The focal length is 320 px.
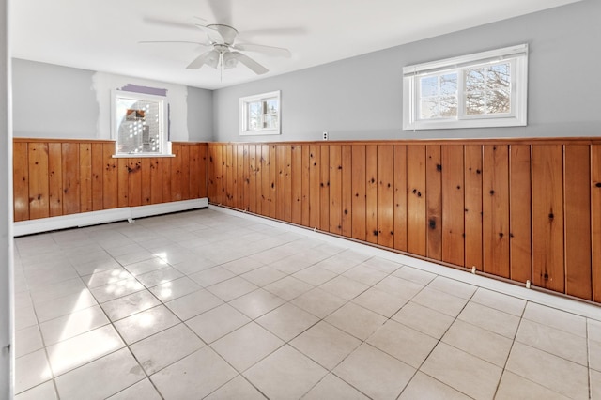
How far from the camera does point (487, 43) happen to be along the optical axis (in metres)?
2.97

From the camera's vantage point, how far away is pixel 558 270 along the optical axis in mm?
2459

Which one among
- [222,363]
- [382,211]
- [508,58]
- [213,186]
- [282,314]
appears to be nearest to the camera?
[222,363]

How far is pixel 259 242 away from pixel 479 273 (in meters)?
2.44

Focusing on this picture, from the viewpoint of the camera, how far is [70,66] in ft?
15.2

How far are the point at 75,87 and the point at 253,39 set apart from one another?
309 cm

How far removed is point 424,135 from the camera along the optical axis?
3.40m

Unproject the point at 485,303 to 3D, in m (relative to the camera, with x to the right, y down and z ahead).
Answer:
(1.46, 0.82, 2.50)

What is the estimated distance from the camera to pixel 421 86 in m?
3.46

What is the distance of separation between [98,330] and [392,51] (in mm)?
3822

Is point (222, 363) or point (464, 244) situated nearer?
point (222, 363)

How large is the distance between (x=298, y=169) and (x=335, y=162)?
686mm

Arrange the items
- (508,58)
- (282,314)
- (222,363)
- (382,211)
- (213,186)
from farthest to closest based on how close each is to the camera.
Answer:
(213,186) → (382,211) → (508,58) → (282,314) → (222,363)

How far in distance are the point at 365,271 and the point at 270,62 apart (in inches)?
120

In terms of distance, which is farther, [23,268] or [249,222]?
[249,222]

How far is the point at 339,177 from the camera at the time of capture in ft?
13.0

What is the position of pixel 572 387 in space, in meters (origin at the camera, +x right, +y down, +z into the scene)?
(1.38, 0.95, 1.61)

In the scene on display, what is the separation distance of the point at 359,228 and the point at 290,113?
215 centimetres

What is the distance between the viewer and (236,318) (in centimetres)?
222

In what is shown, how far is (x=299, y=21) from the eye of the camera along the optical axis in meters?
3.01

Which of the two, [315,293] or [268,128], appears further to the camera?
[268,128]

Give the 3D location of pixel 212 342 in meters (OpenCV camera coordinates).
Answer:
(-0.54, 0.87, 1.95)

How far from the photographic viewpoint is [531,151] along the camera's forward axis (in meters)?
2.54
